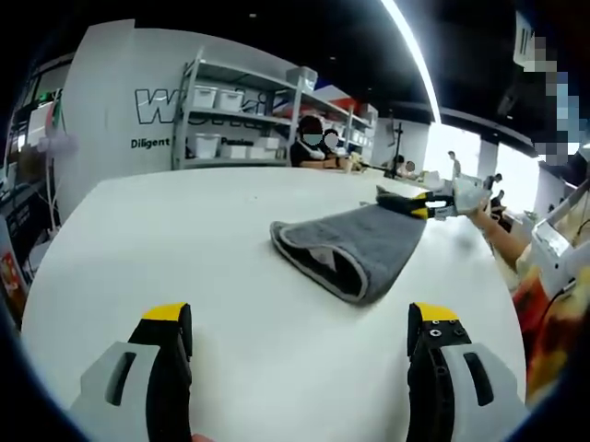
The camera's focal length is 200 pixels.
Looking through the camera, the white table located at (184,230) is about 0.26m away.
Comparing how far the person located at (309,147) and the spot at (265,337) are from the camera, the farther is the person located at (309,147).
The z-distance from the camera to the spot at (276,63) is 2.53m.
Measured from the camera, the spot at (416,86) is 2.92m away.
